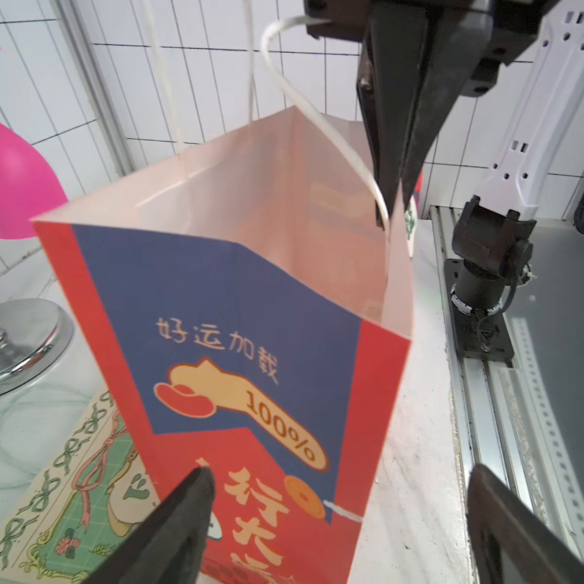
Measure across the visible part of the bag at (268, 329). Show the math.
Physical size ≈ 18.2 cm
Endpoints: (188, 150), (359, 531)
Apparent size = √((359 - 188)² + (531 - 150)²) = 418 px
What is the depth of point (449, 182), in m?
0.675
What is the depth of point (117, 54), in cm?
63.4
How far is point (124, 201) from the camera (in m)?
0.131
